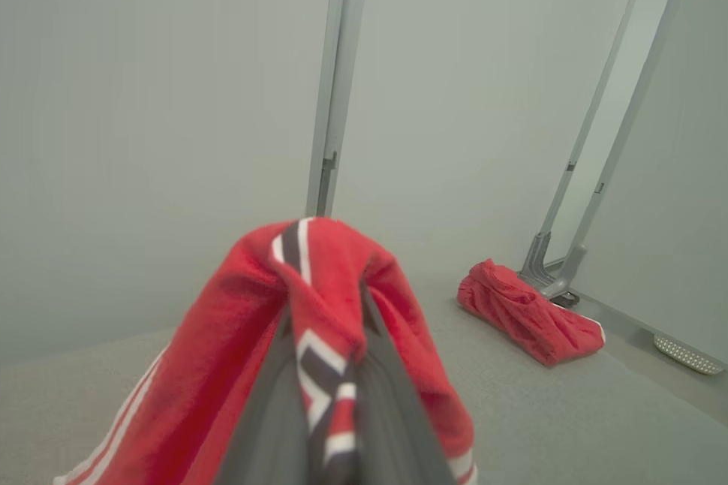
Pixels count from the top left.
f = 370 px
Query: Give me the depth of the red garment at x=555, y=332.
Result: Around 16.2 inches.
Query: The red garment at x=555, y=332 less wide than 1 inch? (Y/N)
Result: N
